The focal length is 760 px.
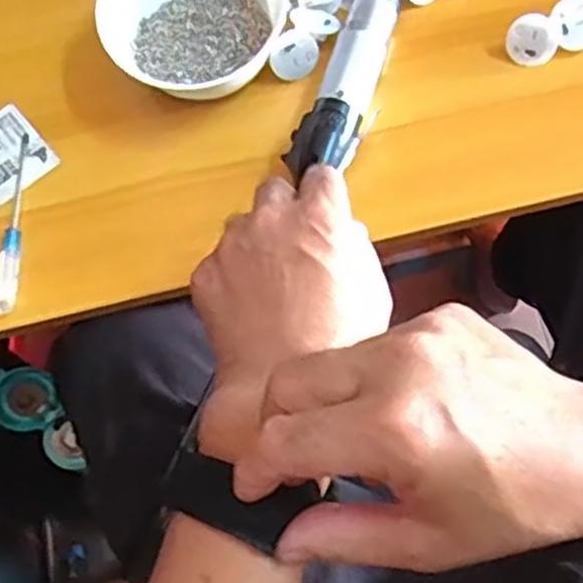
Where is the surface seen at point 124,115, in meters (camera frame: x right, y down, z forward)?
(-0.107, -0.115, 0.523)

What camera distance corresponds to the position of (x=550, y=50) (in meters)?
0.49

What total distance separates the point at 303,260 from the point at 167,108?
0.23 m

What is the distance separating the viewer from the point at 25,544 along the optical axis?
2.485 ft

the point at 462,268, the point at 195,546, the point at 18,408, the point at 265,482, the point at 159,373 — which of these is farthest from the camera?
the point at 462,268

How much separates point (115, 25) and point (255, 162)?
4.78 inches

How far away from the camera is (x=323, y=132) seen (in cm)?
47.3

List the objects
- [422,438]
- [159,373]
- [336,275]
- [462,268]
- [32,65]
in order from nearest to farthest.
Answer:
[422,438]
[336,275]
[159,373]
[32,65]
[462,268]

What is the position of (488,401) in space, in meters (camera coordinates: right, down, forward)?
(0.067, 0.037, 0.249)

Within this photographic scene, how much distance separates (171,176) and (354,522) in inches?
11.60

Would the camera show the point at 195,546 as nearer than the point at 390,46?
Yes

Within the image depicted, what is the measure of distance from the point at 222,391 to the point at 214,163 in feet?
0.69

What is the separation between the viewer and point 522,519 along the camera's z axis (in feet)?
0.81

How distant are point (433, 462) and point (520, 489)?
0.108 feet

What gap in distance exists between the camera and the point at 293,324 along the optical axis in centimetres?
33.5

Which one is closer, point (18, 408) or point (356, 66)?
point (356, 66)

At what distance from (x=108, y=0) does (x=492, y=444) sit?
1.283 feet

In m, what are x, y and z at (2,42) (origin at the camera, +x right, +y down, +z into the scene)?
(-0.193, -0.169, 0.555)

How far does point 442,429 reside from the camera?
241 millimetres

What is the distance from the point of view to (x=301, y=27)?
506 millimetres

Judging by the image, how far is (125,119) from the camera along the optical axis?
0.52 meters

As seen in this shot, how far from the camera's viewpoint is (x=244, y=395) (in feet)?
1.07

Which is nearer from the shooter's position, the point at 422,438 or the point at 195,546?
the point at 422,438
